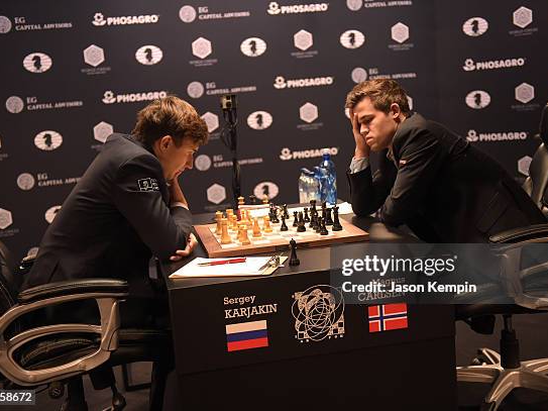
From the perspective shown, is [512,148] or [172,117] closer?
[172,117]

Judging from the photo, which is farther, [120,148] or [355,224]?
[355,224]

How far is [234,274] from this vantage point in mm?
2037

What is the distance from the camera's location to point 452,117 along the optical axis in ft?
17.6

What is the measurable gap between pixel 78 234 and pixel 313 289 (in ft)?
2.73

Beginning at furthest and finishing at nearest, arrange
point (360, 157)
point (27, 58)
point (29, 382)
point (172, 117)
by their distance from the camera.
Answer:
point (27, 58), point (360, 157), point (172, 117), point (29, 382)

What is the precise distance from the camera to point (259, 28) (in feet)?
16.9

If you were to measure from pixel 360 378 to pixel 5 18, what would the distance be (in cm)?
401

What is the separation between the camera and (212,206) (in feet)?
17.3

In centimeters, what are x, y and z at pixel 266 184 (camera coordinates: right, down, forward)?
(-6, -17, 532)

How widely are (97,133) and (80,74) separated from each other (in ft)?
1.51

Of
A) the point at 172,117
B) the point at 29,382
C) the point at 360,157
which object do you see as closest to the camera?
the point at 29,382

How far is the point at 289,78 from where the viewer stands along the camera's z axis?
5223mm

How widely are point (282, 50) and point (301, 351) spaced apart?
3518 mm

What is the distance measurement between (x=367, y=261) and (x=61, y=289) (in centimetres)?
97

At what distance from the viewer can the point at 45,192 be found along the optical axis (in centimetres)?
504

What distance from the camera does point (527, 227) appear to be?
224cm

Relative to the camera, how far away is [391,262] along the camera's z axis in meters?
2.19

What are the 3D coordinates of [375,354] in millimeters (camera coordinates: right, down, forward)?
(331, 485, 2152)

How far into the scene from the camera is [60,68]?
16.3 ft

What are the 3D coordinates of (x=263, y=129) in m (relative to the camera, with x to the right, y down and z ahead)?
(-0.08, -0.60, 5.26)

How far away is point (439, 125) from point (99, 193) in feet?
4.25
